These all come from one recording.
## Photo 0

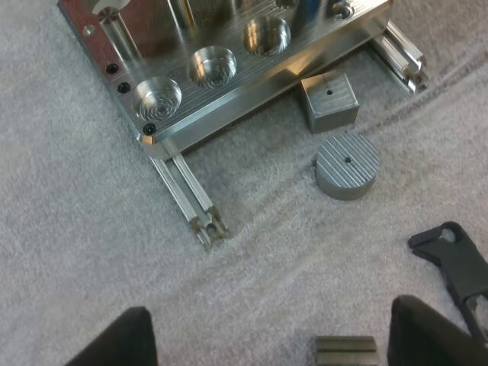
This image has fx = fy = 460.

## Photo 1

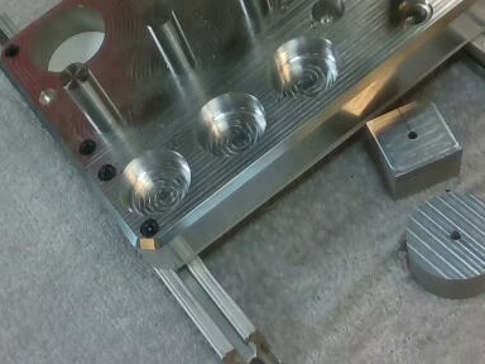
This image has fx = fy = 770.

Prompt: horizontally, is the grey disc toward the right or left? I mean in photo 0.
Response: right

